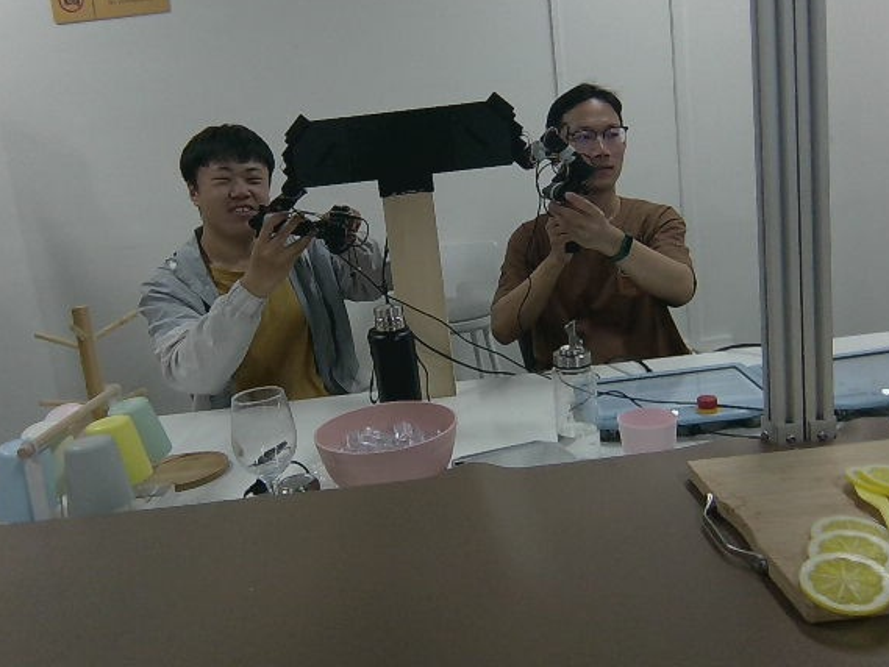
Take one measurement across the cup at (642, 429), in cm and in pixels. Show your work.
True size ≈ 6.9 cm
Edge pixels: (620, 432), (676, 427)
Size in the image = √((676 − 620)² + (432 − 427)²) = 56 px
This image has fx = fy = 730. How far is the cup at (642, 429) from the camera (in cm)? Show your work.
Depth = focal length × true size ÷ size in the image = 730 × 6.9 ÷ 56 = 89.9 cm
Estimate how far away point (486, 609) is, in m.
0.544
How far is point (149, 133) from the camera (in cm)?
257.6
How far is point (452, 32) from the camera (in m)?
2.580
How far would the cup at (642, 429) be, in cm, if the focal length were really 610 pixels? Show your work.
Depth = focal length × true size ÷ size in the image = 610 × 6.9 ÷ 56 = 75.2 cm
